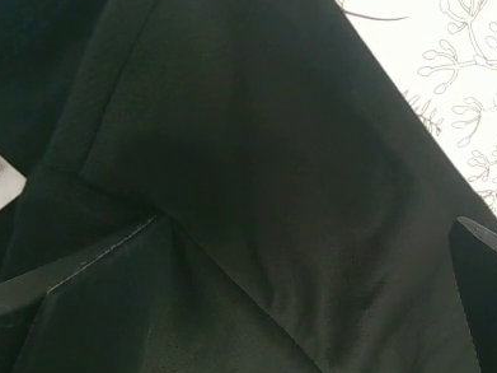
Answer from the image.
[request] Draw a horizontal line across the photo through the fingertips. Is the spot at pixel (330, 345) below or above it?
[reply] The spot at pixel (330, 345) appears below the fingertips in the photo.
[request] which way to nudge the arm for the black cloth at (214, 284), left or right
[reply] Pretty sure it's left.
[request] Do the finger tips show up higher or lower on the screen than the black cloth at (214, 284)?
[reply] In the picture, the finger tips appear higher than the black cloth at (214, 284).
